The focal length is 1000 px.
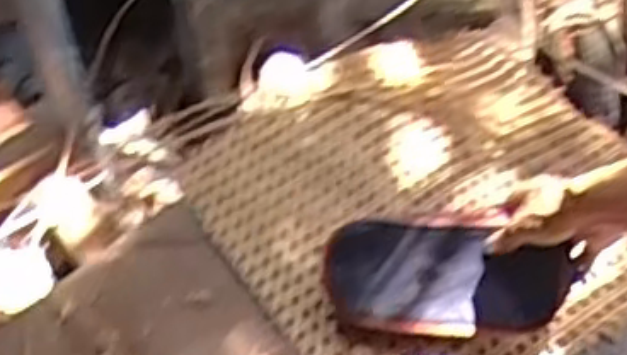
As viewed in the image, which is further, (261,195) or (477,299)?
(261,195)

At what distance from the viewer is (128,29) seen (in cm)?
133.6

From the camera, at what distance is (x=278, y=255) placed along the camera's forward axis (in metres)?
1.002

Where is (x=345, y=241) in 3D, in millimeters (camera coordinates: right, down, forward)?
(29, 58, 917)

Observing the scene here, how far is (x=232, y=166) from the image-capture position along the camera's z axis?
1068mm

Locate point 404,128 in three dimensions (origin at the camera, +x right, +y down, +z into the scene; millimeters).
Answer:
(100, -53, 1096)

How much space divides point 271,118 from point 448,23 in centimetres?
27.3

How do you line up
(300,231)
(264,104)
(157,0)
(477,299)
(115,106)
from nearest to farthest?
(477,299) < (300,231) < (264,104) < (157,0) < (115,106)

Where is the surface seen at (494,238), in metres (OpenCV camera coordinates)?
(0.161, 0.054, 0.884)

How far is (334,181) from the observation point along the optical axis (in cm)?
105.5

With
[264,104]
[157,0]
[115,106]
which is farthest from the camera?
[115,106]

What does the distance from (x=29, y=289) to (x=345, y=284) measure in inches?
19.59

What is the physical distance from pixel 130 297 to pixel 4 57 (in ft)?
1.875

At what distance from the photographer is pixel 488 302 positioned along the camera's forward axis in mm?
883

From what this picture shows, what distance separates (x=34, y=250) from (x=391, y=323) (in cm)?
48.5

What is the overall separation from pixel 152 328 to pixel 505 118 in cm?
45.8

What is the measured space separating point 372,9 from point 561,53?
24.5 centimetres

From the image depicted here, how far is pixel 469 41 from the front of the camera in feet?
4.013

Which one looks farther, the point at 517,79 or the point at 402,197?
the point at 517,79

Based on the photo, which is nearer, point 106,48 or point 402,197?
point 402,197

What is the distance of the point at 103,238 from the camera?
115.6 centimetres

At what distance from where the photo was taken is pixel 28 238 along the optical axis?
45.81 inches

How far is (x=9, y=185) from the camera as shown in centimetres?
120.7
